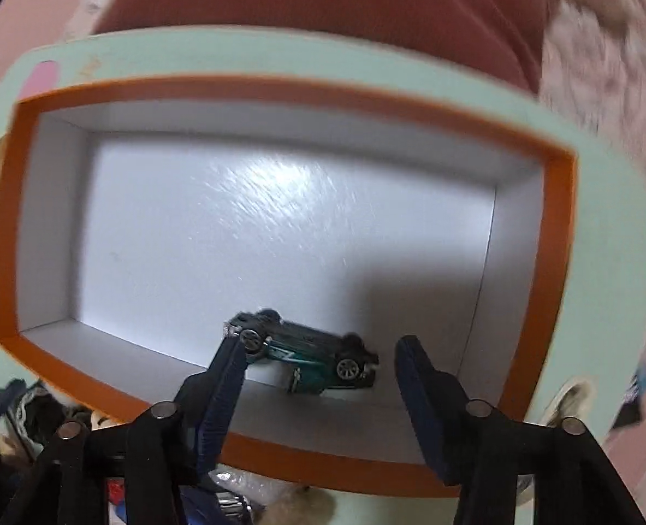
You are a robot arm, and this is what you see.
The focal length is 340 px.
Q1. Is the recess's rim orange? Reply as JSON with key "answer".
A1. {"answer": "yes"}

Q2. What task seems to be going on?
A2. The gripper seems to be picking up or placing a small object in a white-lined recess.

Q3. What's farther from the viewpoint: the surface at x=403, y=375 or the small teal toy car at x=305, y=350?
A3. The small teal toy car at x=305, y=350.

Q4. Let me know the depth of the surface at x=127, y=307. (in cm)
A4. About 19.3 cm.

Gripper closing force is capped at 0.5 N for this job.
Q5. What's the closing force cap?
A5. 0.5 N

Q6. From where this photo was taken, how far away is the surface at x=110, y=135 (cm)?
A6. About 18.6 cm.

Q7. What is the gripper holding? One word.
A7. Nothing

